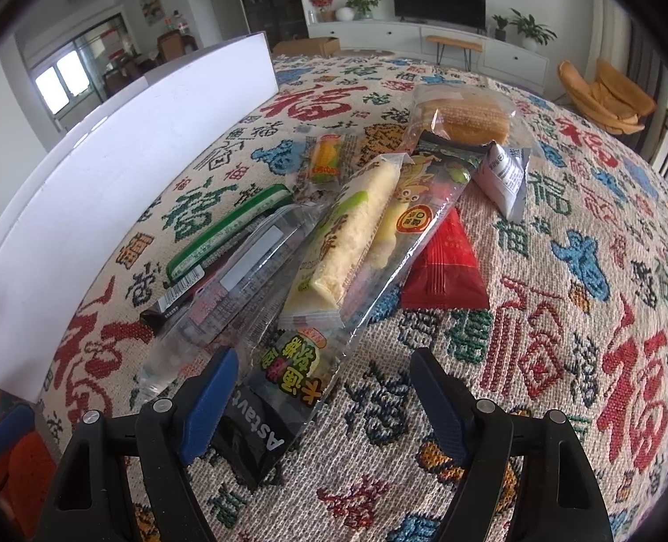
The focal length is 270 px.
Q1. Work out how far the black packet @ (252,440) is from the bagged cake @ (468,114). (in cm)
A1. Estimated: 24.2 centimeters.

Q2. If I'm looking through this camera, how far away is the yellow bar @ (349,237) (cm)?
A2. 11.1 centimeters from the camera.

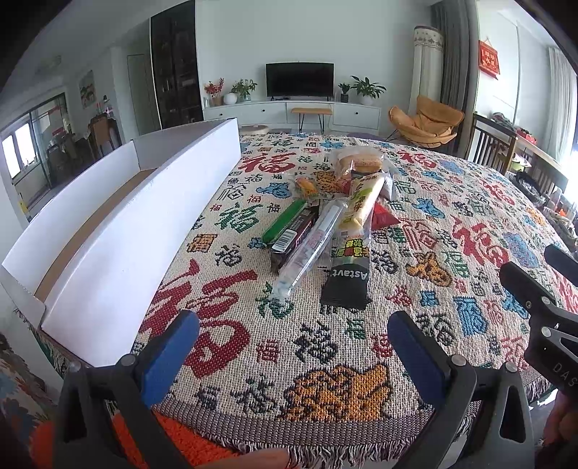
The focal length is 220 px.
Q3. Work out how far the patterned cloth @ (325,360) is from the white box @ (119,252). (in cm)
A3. Estimated: 19.8 centimeters.

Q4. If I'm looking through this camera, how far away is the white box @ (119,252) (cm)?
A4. 15.1 centimeters from the camera.

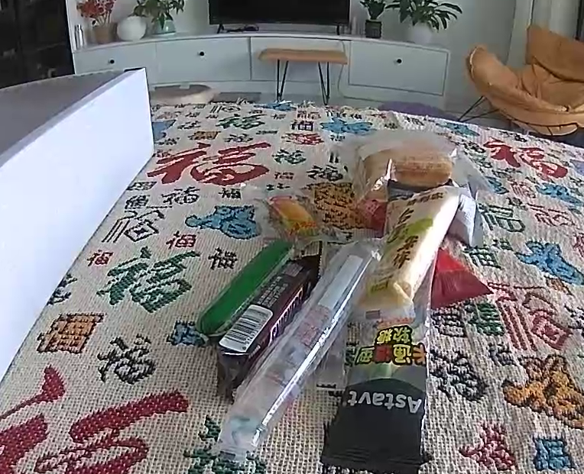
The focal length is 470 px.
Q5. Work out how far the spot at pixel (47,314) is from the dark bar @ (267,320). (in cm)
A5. Estimated: 14.5 centimeters.

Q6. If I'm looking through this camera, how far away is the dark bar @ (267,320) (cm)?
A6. 23.5 centimeters from the camera.

